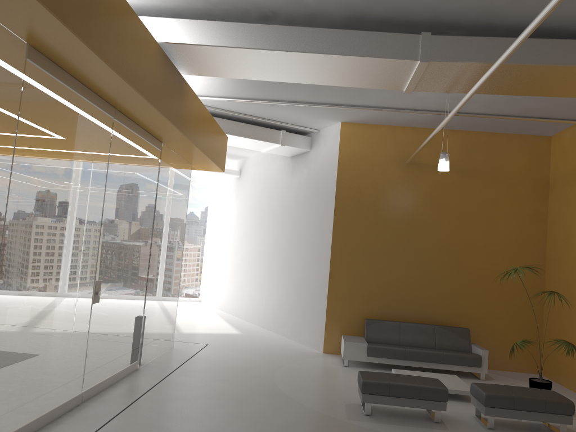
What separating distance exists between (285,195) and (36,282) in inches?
305

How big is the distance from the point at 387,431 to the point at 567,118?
20.4 ft

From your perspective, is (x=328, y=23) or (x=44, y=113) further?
(x=328, y=23)

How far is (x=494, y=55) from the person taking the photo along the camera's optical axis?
537 centimetres

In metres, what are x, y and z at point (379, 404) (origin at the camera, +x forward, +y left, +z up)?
(5.83, -1.07, -2.20)

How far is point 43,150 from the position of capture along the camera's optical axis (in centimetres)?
431

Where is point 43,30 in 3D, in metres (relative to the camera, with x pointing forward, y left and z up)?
(3.69, 1.81, 1.37)

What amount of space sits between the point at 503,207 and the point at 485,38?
16.1ft

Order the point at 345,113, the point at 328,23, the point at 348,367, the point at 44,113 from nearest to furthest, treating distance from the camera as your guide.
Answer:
the point at 44,113
the point at 328,23
the point at 348,367
the point at 345,113

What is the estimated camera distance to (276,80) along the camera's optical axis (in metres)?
6.46

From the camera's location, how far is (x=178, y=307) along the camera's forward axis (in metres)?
14.6

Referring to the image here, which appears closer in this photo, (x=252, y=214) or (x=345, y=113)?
(x=345, y=113)

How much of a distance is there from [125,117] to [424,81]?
362cm

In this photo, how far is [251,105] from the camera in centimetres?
926

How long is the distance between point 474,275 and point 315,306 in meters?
3.10

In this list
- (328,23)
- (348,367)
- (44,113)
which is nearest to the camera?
(44,113)

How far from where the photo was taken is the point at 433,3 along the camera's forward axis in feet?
16.9

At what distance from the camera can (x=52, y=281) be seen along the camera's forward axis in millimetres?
4632

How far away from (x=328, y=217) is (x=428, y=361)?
325 cm

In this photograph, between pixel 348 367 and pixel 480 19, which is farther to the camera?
pixel 348 367

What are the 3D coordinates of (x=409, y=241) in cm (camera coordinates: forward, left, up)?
(958, -233, -48)

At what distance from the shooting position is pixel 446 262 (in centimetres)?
950

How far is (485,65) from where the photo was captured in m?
5.44
